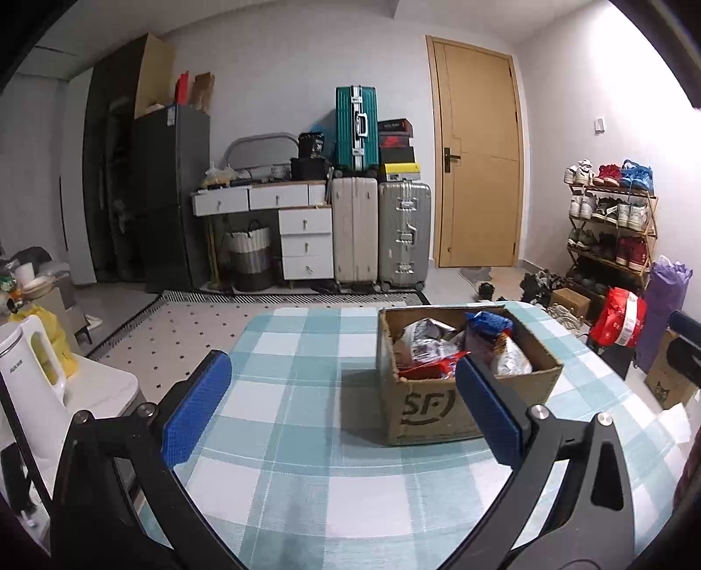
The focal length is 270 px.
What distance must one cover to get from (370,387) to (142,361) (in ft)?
4.133

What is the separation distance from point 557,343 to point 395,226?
1377mm

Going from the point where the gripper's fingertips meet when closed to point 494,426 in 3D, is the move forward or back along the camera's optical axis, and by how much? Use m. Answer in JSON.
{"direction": "back", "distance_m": 0.062}

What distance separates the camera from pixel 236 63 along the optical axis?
1.641 m

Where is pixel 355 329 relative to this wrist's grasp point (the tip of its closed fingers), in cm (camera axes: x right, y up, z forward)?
(2.2, -6.9, 38.6)

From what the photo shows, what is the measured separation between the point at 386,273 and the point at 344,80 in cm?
158.6

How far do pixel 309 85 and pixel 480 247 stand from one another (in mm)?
2055

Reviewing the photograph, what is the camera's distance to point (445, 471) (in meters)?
0.216

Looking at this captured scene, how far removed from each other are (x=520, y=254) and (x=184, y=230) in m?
2.939

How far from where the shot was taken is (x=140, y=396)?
439 mm

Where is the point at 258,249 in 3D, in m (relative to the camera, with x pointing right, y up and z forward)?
(-0.585, 0.181, 1.780)

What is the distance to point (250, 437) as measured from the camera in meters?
0.264

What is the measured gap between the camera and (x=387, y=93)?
5.957 feet

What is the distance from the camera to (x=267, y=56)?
5.396ft

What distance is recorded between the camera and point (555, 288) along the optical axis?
1.486 metres

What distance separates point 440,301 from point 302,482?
1.588 metres

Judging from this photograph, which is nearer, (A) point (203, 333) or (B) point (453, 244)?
(A) point (203, 333)

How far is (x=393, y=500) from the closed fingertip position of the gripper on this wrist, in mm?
195

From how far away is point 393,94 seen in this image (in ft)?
5.973

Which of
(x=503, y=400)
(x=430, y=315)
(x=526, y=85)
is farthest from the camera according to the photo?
(x=526, y=85)

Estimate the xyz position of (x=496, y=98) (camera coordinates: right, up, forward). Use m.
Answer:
(1.427, 1.663, 1.818)

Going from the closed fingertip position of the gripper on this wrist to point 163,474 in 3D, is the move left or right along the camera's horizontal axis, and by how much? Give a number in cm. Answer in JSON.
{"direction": "left", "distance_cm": 4.2}

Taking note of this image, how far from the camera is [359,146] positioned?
5.227 feet

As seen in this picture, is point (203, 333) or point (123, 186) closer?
point (203, 333)

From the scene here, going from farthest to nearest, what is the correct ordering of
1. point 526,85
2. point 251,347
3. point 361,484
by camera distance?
point 526,85 → point 251,347 → point 361,484

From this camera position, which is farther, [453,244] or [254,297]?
[453,244]

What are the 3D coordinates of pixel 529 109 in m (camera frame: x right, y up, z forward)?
(1.812, 1.622, 1.774)
